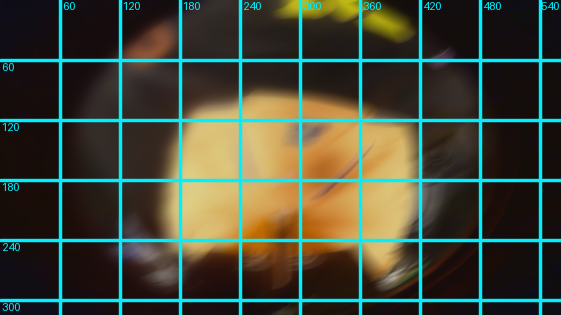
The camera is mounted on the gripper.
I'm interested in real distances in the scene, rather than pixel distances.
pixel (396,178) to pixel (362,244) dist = 9.2 cm
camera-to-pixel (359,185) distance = 12.2 cm
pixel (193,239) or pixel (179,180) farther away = Pixel (179,180)
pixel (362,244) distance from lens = 10.5 cm
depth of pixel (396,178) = 12.1 cm
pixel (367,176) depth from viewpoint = 12.4 cm
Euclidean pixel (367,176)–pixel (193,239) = 22.3 cm
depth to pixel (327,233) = 11.3 cm
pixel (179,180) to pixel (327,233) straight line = 19.3 cm
